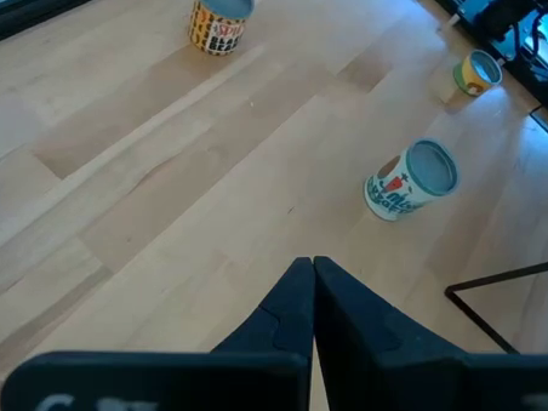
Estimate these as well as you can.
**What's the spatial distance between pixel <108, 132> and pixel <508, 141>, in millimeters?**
578mm

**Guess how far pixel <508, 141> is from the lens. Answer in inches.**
24.1in

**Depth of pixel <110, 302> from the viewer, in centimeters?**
32.7cm

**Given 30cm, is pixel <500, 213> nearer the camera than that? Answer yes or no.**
No

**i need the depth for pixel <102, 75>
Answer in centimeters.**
39.7cm

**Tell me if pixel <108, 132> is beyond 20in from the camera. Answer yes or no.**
No

